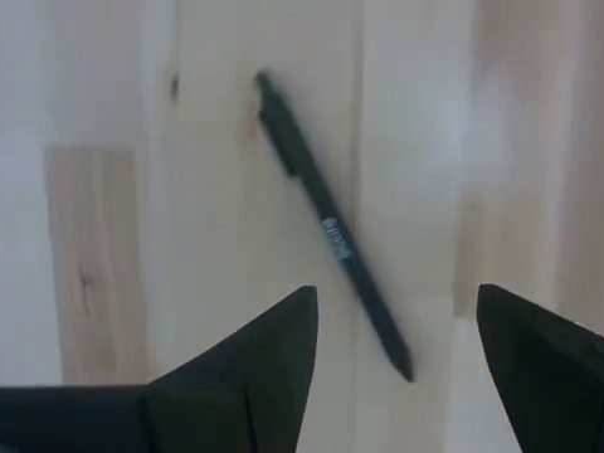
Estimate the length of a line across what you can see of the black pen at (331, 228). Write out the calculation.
Real span ≈ 14.6 cm
Edge pixels: (255, 76), (407, 380)
Span in pixels = √((407 - 255)² + (380 - 76)²) = 340 px
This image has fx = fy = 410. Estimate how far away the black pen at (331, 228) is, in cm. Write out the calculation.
Depth = focal length · real span / span in pixels = 410 · 14.6 / 340 = 17.6 cm
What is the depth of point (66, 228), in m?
0.174
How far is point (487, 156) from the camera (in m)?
0.172
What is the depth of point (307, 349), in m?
0.091
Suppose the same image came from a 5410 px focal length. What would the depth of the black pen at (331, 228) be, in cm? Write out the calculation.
Depth = focal length · real span / span in pixels = 5410 · 14.6 / 340 = 232.3 cm
